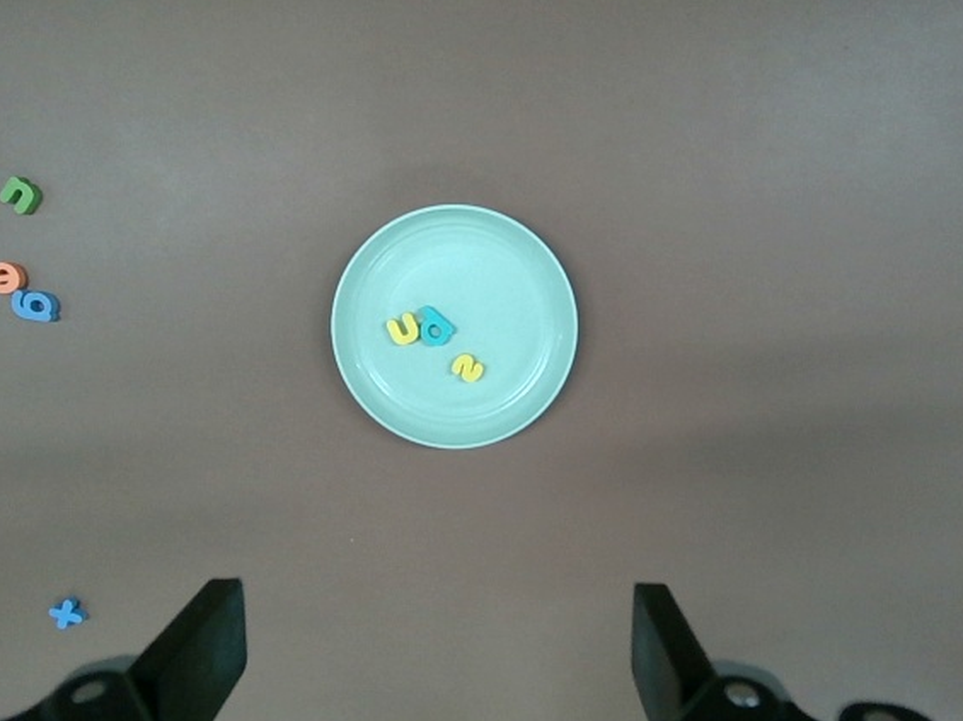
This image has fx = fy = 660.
If the gripper moves 90 cm in the direction it points, is it still short of the blue plate at column 467, row 261, or not? no
